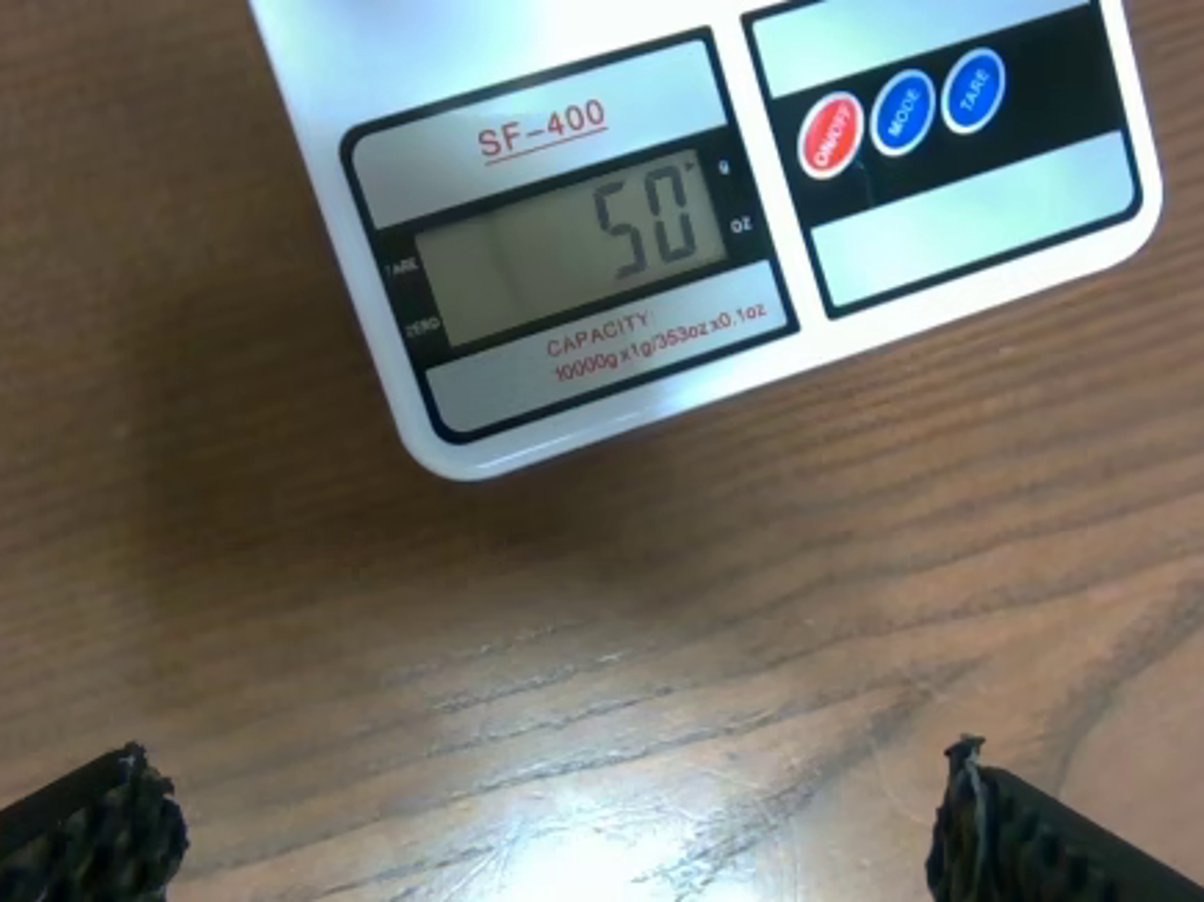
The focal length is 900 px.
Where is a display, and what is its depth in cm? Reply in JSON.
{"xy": [615, 233], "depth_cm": 15.4}
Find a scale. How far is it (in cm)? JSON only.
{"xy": [662, 197], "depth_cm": 15.4}
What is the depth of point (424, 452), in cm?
15.2
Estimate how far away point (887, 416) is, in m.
0.177
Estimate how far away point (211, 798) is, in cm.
16.0
